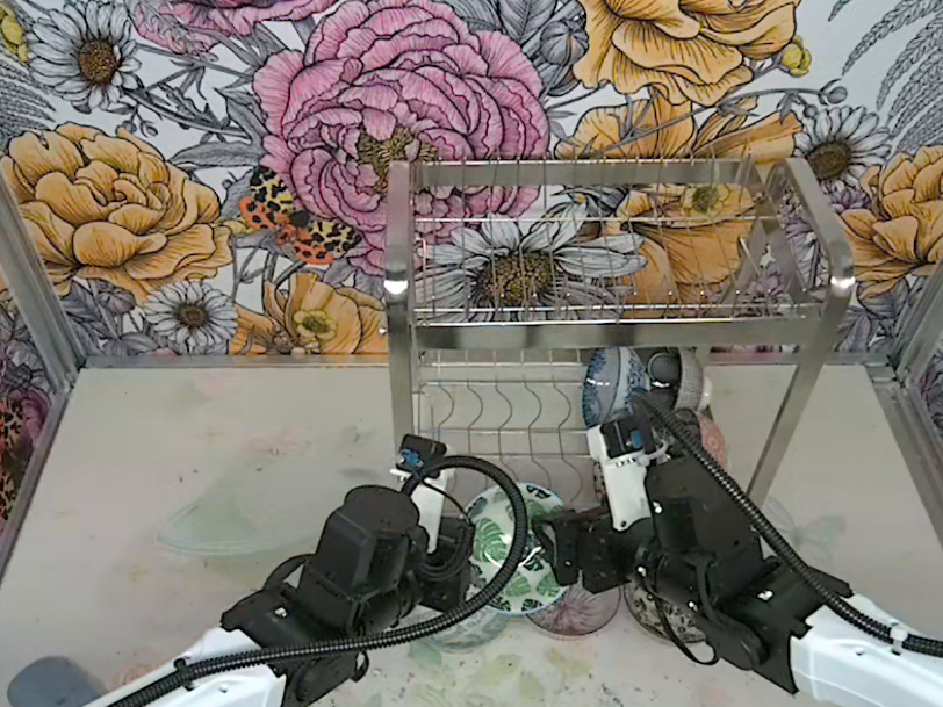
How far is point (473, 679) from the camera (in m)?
0.932
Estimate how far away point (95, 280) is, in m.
1.160
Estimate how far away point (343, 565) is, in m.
0.614
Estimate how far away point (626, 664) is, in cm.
95.5
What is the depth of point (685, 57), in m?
0.946
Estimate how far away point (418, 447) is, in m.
0.714
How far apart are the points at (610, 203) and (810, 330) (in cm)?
38.2
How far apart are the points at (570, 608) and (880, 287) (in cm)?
63.5
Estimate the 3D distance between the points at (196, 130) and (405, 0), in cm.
28.1
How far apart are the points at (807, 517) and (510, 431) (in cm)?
37.5
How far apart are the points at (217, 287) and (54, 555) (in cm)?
39.6
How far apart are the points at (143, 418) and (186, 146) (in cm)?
35.6
